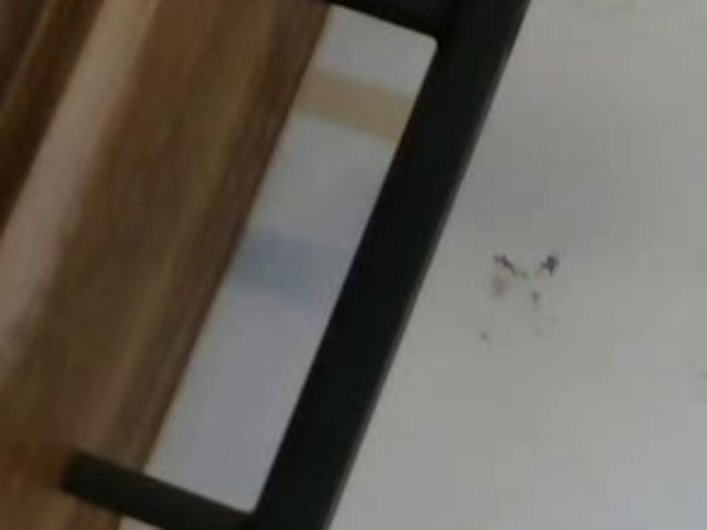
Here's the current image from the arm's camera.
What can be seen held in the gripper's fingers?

Nothing visible

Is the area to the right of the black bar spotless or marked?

It is marked with a few small dark specks.

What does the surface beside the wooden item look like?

It is a plain, whitish surface.

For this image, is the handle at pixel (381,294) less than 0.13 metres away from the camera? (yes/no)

no

